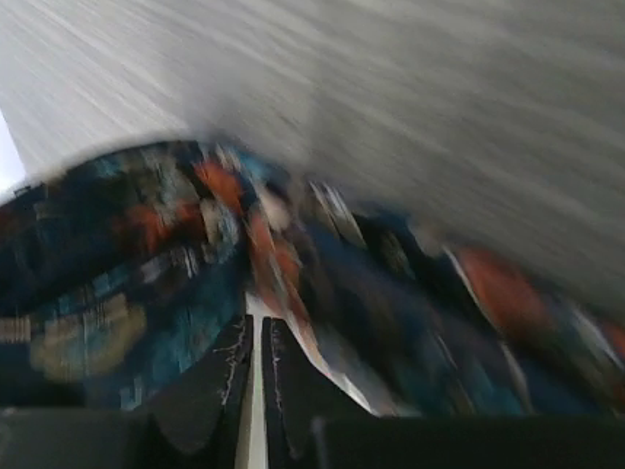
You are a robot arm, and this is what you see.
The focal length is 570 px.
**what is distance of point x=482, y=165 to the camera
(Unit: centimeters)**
9.2 centimeters

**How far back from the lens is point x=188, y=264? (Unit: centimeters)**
13.6 centimeters

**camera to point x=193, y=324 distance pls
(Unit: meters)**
0.130 meters

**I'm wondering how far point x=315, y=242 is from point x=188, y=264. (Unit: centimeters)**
3.3 centimeters

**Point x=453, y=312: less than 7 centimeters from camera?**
no

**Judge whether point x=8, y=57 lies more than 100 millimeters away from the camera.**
yes

